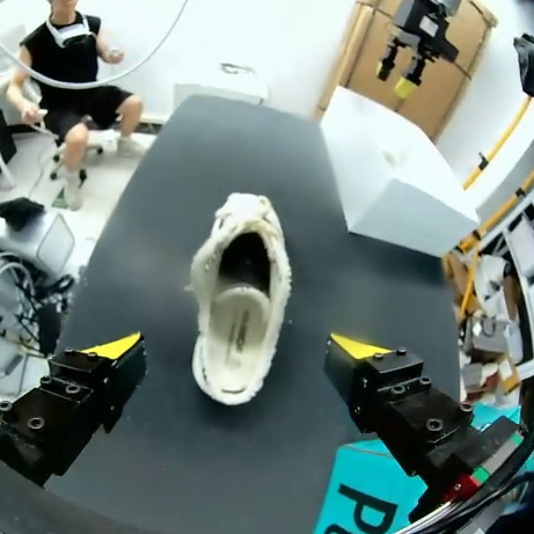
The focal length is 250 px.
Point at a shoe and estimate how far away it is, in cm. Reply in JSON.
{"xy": [241, 273], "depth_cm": 25.2}
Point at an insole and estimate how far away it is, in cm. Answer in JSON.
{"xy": [235, 335], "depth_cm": 25.7}
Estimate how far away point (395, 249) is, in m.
0.410
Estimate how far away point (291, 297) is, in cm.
32.0
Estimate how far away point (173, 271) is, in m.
0.308
